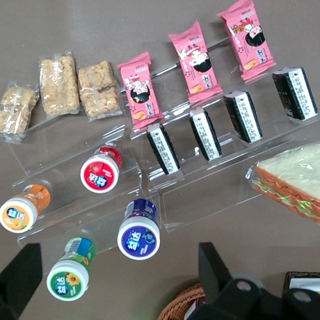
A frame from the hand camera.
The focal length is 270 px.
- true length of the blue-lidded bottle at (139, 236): 91 mm
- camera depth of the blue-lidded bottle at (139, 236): 340 mm
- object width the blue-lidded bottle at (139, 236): 52 mm
